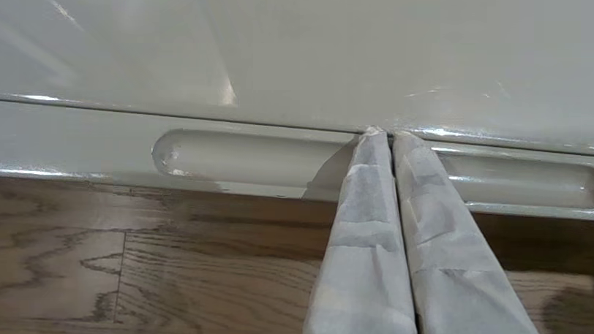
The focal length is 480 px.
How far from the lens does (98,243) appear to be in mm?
731

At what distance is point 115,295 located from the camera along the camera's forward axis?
719 millimetres

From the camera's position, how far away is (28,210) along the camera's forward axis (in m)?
0.737

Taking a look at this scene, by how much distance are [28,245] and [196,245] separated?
0.239m

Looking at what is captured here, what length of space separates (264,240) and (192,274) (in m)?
0.115

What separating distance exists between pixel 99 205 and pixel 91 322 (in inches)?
6.62

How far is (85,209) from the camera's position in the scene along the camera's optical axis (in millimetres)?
739

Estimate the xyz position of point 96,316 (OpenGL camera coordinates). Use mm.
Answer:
(-286, -216, -715)

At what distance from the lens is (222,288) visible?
718 millimetres

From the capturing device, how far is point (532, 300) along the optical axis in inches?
28.28

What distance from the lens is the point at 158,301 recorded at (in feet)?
2.350

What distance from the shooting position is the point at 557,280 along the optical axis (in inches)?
28.47

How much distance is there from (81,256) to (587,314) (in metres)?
0.784

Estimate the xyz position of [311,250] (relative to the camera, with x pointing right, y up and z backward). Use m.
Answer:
(0.023, -0.127, -0.725)

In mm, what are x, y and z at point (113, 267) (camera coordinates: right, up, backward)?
(-266, -148, -725)

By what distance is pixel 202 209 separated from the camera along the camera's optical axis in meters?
0.719

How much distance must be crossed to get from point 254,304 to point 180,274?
117 millimetres
